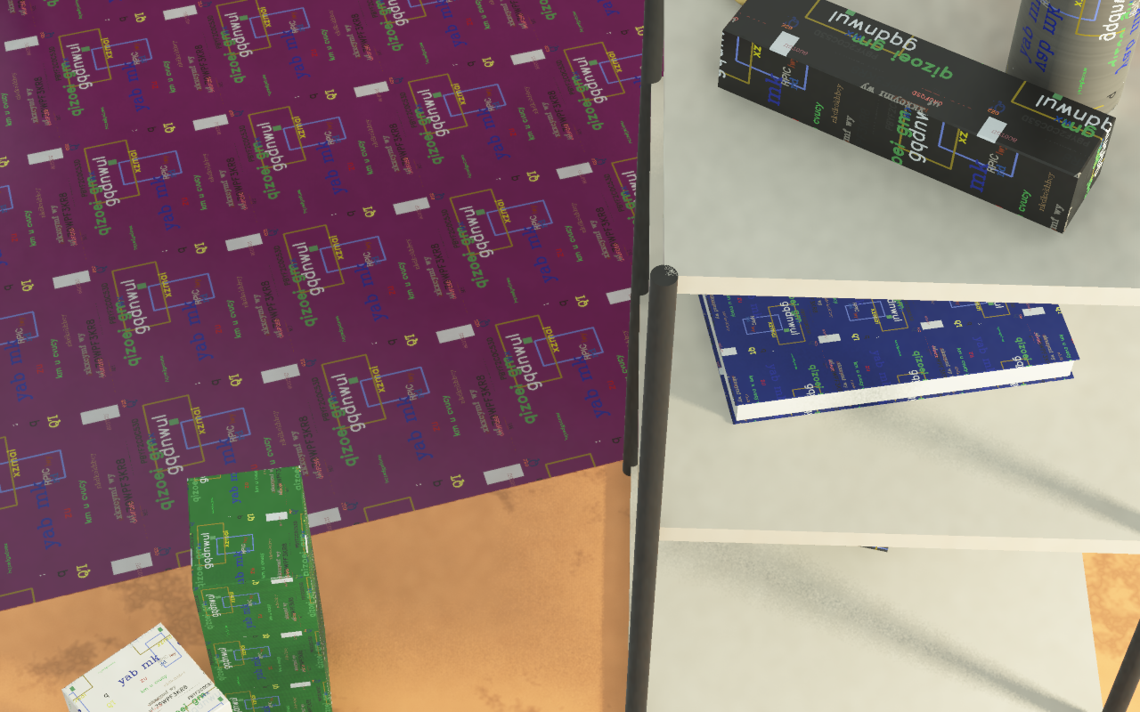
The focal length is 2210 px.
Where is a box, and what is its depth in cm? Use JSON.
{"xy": [917, 105], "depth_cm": 95.3}
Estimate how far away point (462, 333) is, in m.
2.54
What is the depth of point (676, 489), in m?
1.11
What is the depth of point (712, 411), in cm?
113.8
